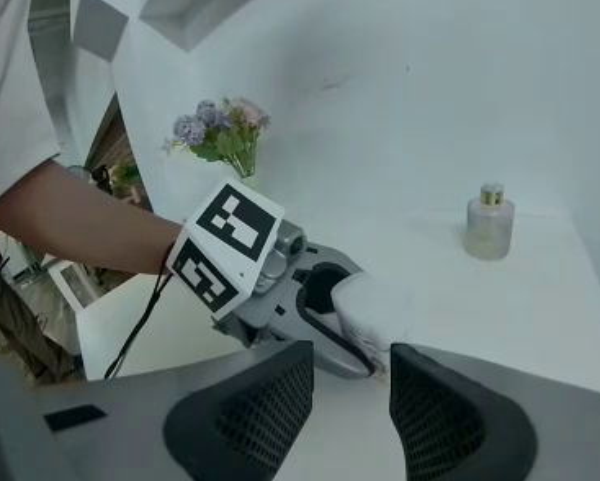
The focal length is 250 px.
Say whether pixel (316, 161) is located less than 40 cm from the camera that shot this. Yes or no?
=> no
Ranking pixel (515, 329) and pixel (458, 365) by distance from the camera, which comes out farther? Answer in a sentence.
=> From the camera's viewpoint, the farther of pixel (515, 329) and pixel (458, 365) is pixel (515, 329).
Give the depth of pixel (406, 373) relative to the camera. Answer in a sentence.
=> Along the camera's viewing axis, pixel (406, 373) is 9 cm out.
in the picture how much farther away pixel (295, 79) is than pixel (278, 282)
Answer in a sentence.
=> The range offset of pixel (295, 79) beyond pixel (278, 282) is 32 cm.
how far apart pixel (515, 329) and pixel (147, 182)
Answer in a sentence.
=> Measured point to point, pixel (515, 329) and pixel (147, 182) are 127 cm apart.
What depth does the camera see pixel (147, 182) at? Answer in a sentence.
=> The camera depth at pixel (147, 182) is 103 cm.
